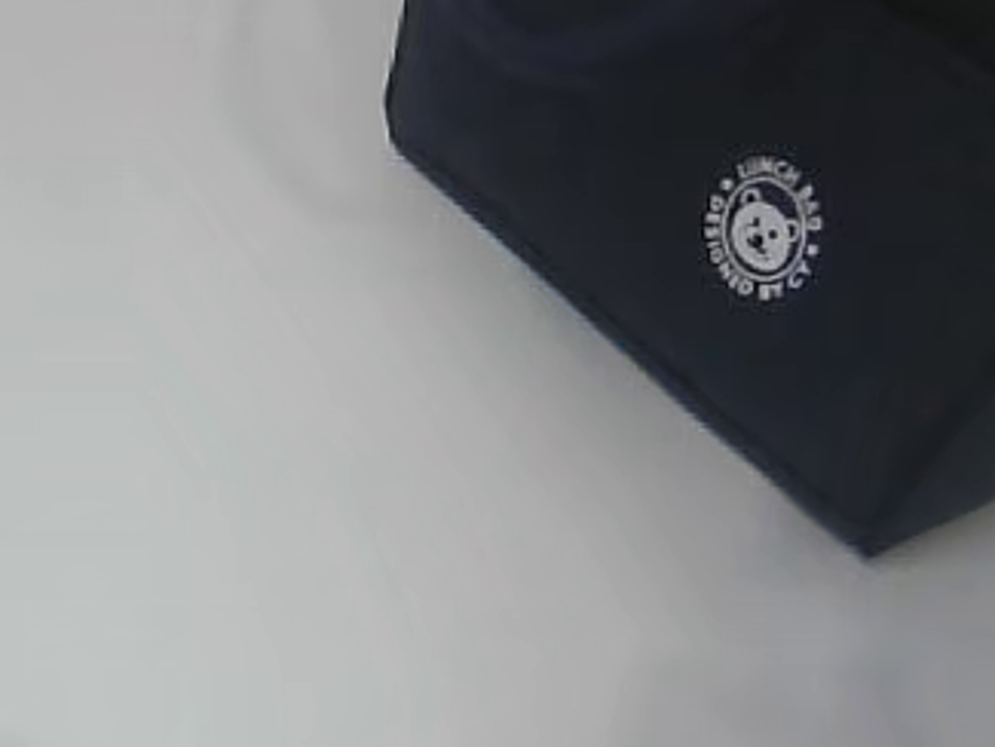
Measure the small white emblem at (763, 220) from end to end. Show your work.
True size ≈ 3.3 cm
Edges: (763, 157), (763, 298)
Size in the image = 298 - 157 = 141 px
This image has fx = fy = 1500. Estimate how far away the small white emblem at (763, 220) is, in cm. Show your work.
Depth = focal length · true size / size in the image = 1500 · 3.3 / 141 = 35.1 cm
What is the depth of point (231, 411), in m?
0.391
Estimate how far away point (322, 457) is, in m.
0.383
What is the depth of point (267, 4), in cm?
50.4
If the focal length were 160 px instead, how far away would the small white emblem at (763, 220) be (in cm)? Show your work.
Depth = focal length · true size / size in the image = 160 · 3.3 / 141 = 3.7 cm
